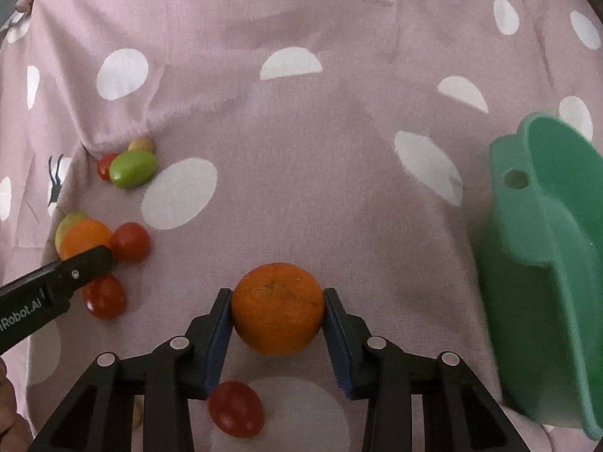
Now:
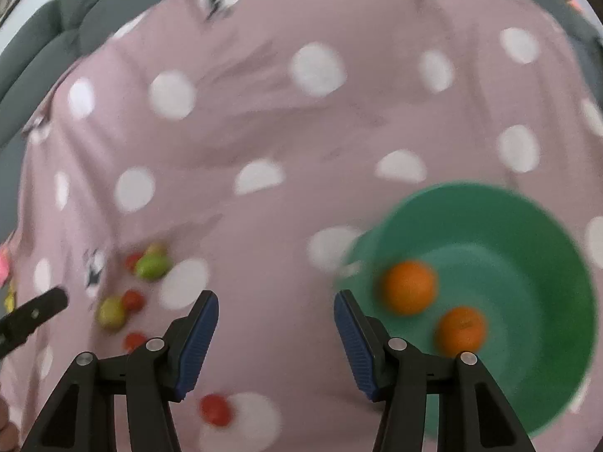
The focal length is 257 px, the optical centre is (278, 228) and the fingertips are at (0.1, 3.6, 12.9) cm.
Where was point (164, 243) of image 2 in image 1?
[153, 136]
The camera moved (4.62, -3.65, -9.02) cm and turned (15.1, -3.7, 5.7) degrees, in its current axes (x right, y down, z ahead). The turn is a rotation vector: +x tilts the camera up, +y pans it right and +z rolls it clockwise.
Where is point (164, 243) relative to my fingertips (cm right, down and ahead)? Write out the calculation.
In image 1: (153, 136)
Lens distortion: too large to triangulate
Estimated depth ≈ 32.4 cm
Right of the camera ≈ -15.5 cm
Down from the camera ≈ 2.0 cm
From the fingertips = (right, down, depth) − fingertips = (-15.5, 2.0, 32.4) − (0.1, 3.6, 12.9) = (-15.6, -1.6, 19.5) cm
Is that point where the fingertips would close? no
